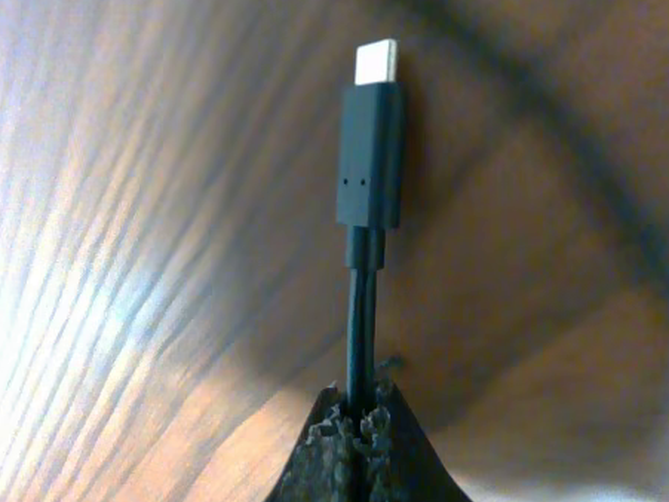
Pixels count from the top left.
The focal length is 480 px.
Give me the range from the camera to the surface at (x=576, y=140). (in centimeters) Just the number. 7.0
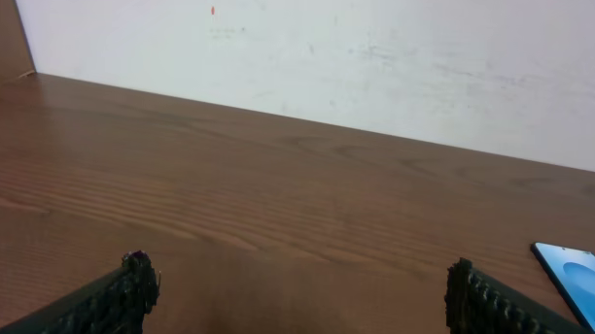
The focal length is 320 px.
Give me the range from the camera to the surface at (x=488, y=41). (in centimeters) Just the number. 51.4
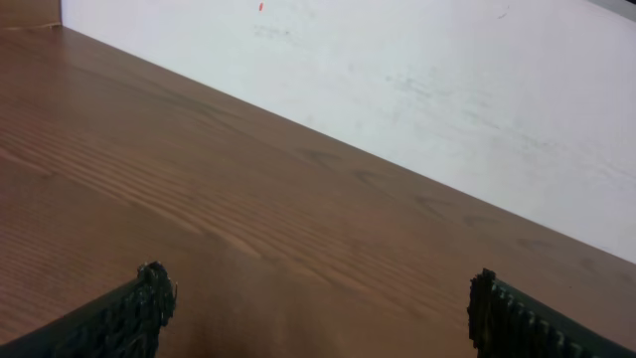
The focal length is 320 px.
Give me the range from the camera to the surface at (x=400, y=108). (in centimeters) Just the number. 56.8
